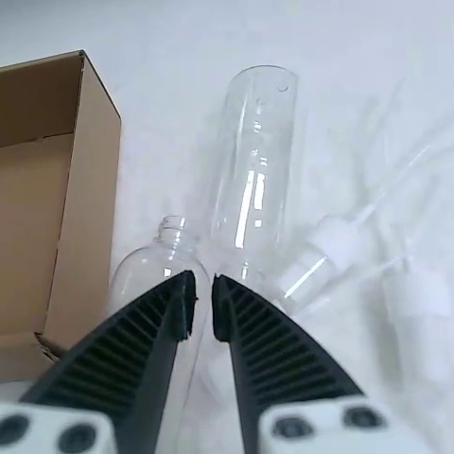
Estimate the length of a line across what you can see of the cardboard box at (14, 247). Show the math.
Physical span ~ 16.4 cm
Edge pixels: (14, 65), (14, 379)
Apparent span = 379 - 65 = 314 px
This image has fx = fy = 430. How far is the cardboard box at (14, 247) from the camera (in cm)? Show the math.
Distance = focal length * physical span / apparent span = 430 * 16.4 / 314 = 22.5 cm
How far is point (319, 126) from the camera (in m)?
0.252
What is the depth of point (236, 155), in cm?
24.7
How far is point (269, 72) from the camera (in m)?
0.278
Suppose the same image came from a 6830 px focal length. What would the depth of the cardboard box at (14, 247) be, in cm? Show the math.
Distance = focal length * physical span / apparent span = 6830 * 16.4 / 314 = 356.7 cm
